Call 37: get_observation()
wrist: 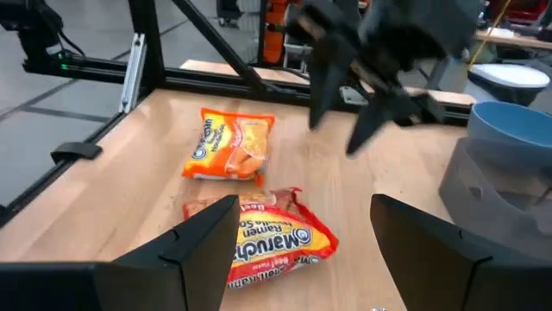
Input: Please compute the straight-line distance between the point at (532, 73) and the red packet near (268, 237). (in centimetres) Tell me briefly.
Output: Roughly 232.2 cm in a straight line.
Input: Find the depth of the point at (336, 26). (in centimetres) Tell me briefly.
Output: Close to 23.9 cm.
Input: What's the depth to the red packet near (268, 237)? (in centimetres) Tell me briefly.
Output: Roughly 26.1 cm.
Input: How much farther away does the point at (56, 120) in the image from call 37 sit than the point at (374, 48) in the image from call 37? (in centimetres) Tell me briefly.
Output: Depth difference is 160.2 cm.
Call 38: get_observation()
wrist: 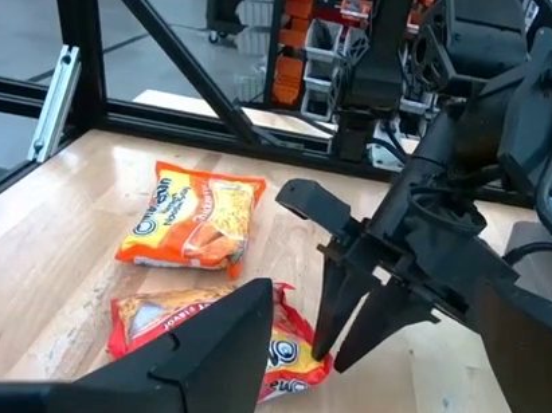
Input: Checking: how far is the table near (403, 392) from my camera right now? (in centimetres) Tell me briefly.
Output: I'd estimate 31.4 cm.
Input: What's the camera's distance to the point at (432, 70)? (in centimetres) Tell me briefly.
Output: Estimated at 27.5 cm.
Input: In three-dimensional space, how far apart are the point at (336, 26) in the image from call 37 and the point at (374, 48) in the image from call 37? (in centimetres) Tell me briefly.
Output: That's roughly 4.5 cm.
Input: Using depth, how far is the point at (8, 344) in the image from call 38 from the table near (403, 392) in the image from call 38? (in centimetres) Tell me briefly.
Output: Estimated: 28.6 cm.
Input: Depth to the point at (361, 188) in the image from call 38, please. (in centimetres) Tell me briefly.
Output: It's 57.9 cm away.
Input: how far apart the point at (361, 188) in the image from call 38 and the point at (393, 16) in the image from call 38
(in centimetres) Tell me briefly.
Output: I'd say 21.5 cm.
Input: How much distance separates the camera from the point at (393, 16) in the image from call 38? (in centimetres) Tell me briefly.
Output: 47.6 cm.
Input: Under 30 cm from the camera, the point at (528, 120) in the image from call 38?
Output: yes
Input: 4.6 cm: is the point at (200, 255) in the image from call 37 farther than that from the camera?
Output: yes
